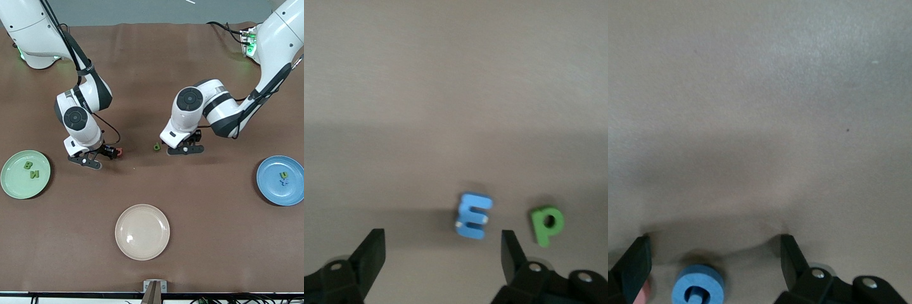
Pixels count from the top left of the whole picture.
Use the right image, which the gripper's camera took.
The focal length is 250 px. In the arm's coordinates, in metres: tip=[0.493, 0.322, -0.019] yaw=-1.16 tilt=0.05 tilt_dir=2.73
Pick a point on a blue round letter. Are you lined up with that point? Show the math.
Blue round letter: pixel (697, 286)
Spot straight below the gripper: (715, 242)
Offset right in the picture ≈ -0.009 m
Offset up in the picture ≈ -0.019 m
Picture right, in the arm's axes = (cos(yaw), sin(yaw)) = (cos(-1.16), sin(-1.16)) = (0.399, -0.917)
Picture up, in the arm's axes = (-sin(yaw), cos(yaw)) = (0.917, 0.399)
Move = offset right * picture right + offset up * picture up = -0.009 * (0.399, -0.917) + (-0.019) * (0.917, 0.399) = (-0.021, 0.001) m
Target = tip + move = (0.493, 0.322) + (-0.021, 0.001) = (0.472, 0.323) m
Length of the move = sqrt((-0.021)^2 + 0.001^2) = 0.021 m
Lined up (within 0.02 m)? 0.021 >= 0.02, so no
